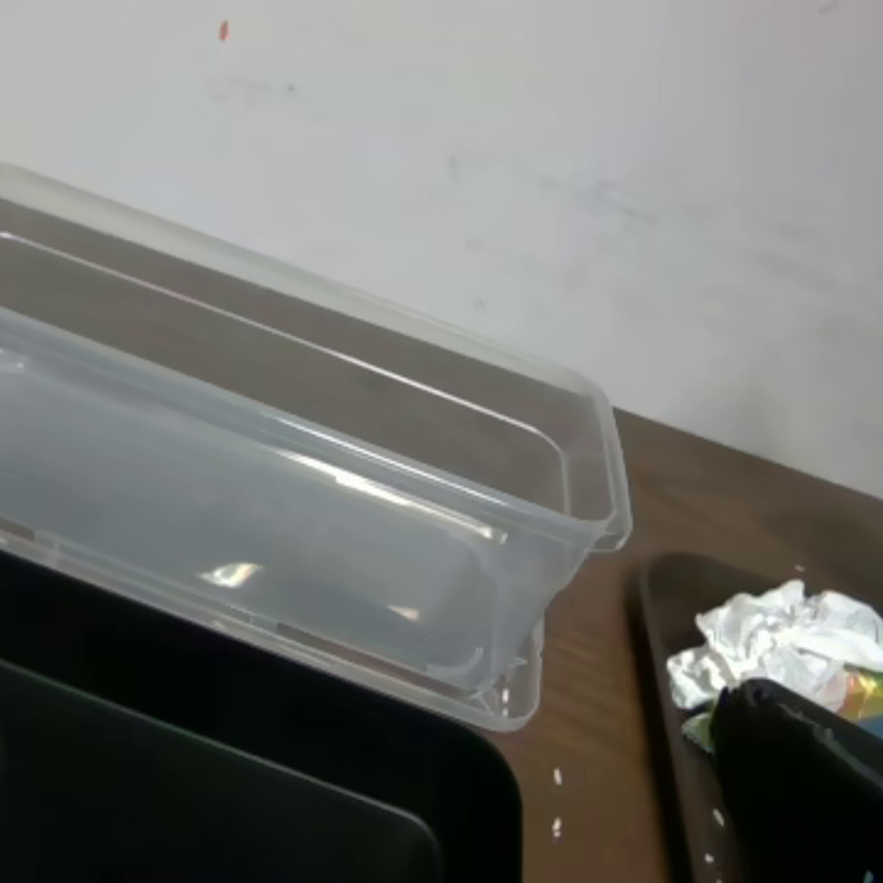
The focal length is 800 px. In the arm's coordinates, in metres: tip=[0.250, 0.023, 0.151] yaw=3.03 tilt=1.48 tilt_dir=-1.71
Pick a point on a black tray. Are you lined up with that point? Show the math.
Black tray: at (209, 764)
Spot straight below the gripper: below the picture
Offset right in the picture ~ 0.001 m
Offset up in the picture ~ 0.109 m
Picture right, in the arm's axes = (cos(yaw), sin(yaw)) = (cos(3.03), sin(3.03)) = (-0.994, 0.111)
Picture up, in the arm's axes = (-sin(yaw), cos(yaw)) = (-0.111, -0.994)
Move = offset right * picture right + offset up * picture up = 0.001 * (-0.994, 0.111) + 0.109 * (-0.111, -0.994) = (-0.013, -0.108) m
Goal = tip + move = (0.250, 0.023) + (-0.013, -0.108) = (0.237, -0.085) m
Distance to move = sqrt((-0.013)**2 + (-0.108)**2) = 0.109 m
Lined up (within 0.02 m)? 0.109 >= 0.02, so no
